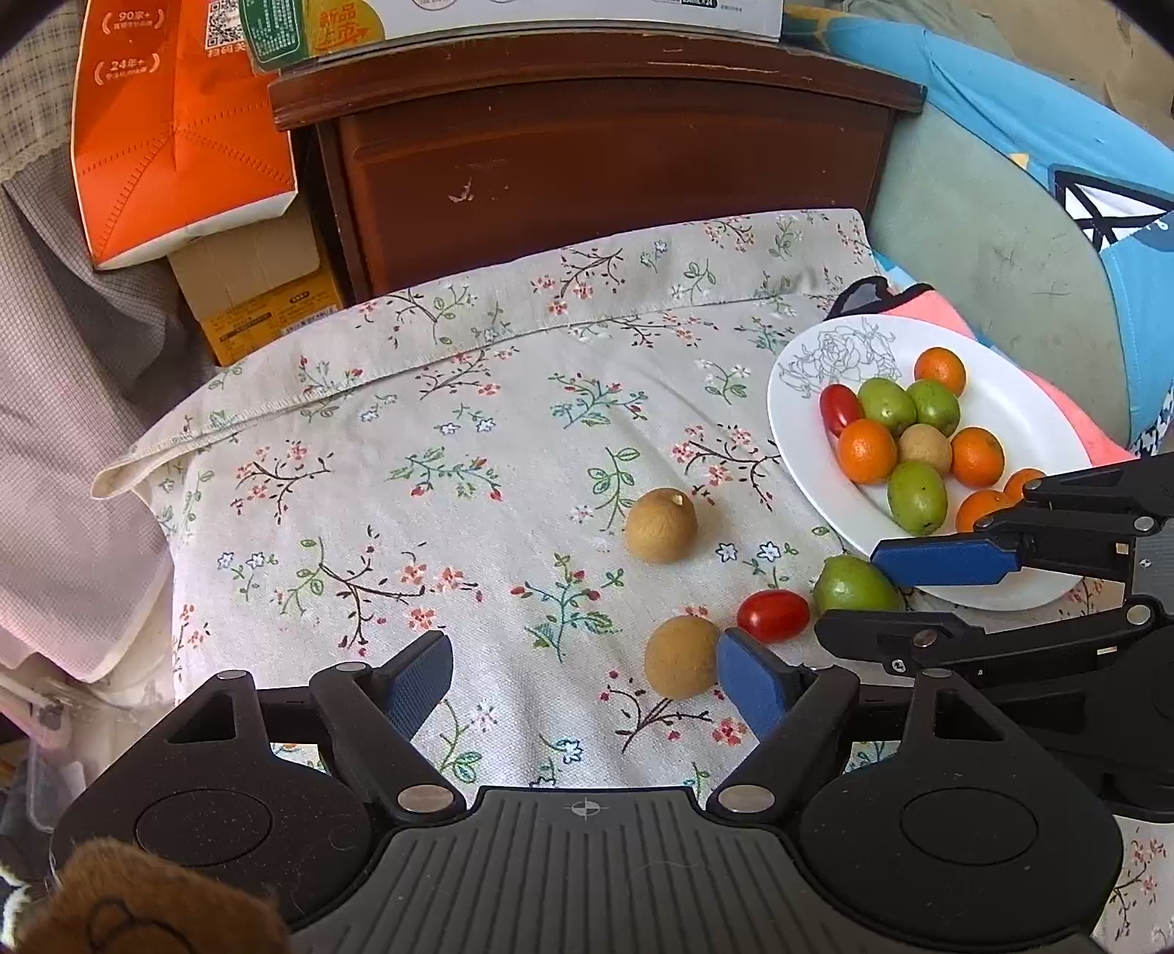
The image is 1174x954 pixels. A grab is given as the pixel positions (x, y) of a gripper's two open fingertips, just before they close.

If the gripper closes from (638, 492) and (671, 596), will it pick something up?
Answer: Yes

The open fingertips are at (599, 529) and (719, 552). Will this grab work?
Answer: Yes

